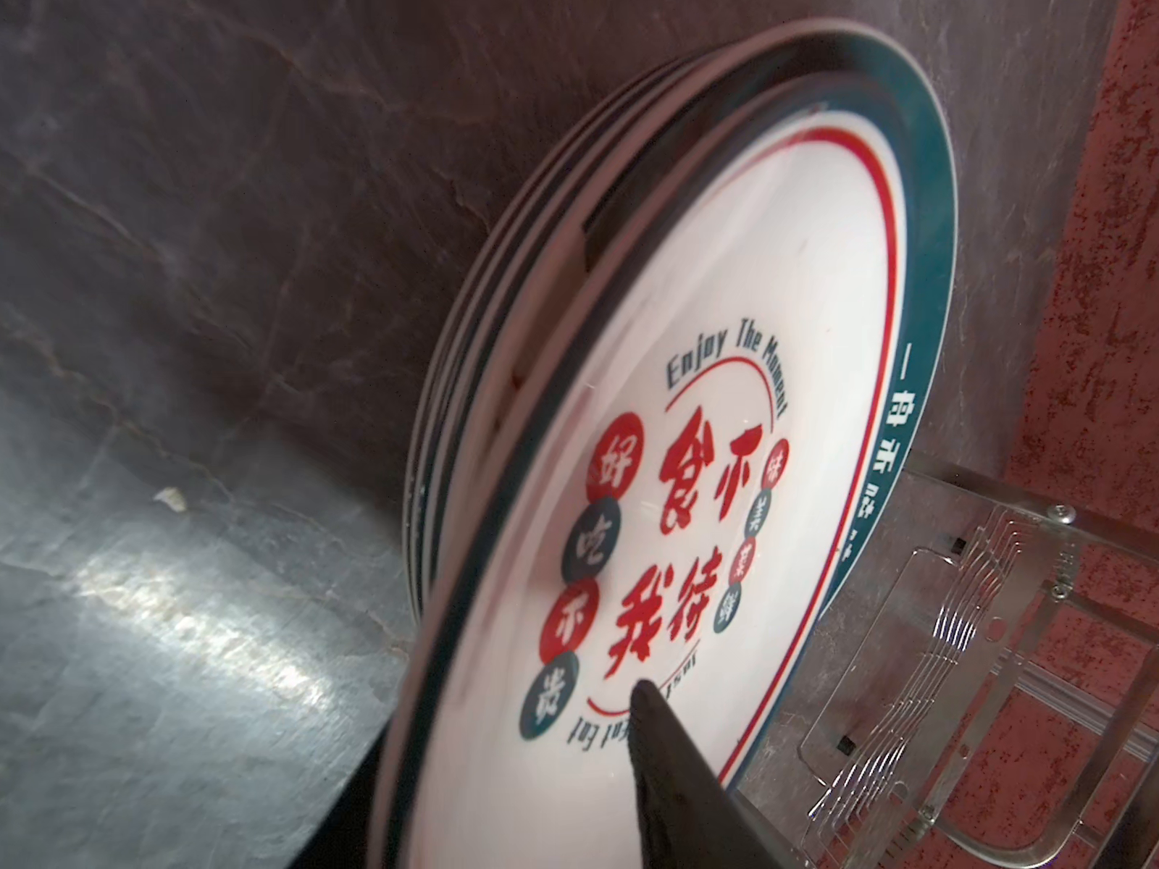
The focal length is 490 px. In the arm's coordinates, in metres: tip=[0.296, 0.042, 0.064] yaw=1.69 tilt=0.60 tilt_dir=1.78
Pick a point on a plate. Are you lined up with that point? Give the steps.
Plate: at (684, 484)
Spot straight below the gripper: (523, 695)
Offset right in the picture ≈ 0.055 m
Offset up in the picture ≈ 0.023 m
Picture right, in the arm's axes = (cos(yaw), sin(yaw)) = (cos(1.69), sin(1.69)) = (-0.119, 0.993)
Picture up, in the arm's axes = (-sin(yaw), cos(yaw)) = (-0.993, -0.119)
Move = offset right · picture right + offset up · picture up = 0.055 · (-0.119, 0.993) + 0.023 · (-0.993, -0.119) = (-0.029, 0.052) m
Target = tip + move = (0.296, 0.042) + (-0.029, 0.052) = (0.267, 0.094) m
Length of the move = √((-0.029)² + 0.052²) = 0.060 m
Lined up (within 0.02 m)? 0.060 ≥ 0.02, so no
